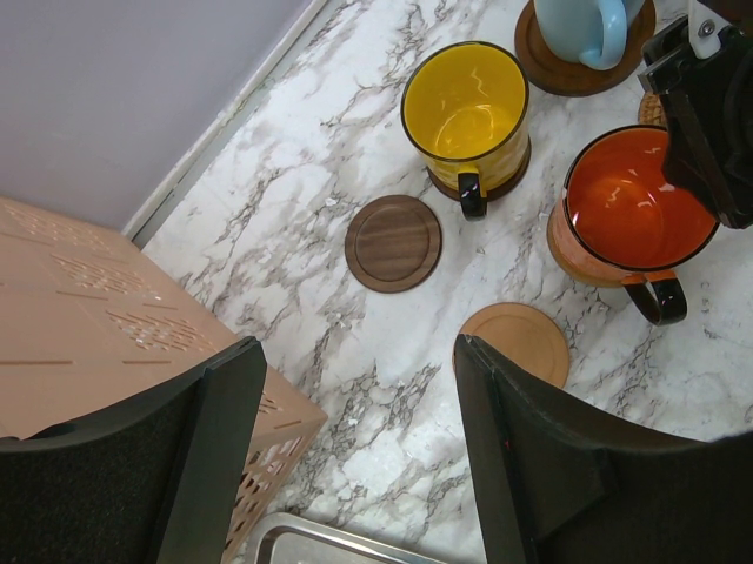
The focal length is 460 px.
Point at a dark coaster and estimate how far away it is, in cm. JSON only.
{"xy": [393, 240], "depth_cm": 41.1}
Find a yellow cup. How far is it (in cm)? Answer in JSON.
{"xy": [464, 108], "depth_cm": 39.1}
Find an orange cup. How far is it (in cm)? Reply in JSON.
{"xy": [624, 226], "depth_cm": 34.6}
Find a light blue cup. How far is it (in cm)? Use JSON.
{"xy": [584, 32], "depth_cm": 33.0}
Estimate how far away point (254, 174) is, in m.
0.48
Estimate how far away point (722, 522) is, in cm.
3.9
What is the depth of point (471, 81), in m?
0.36
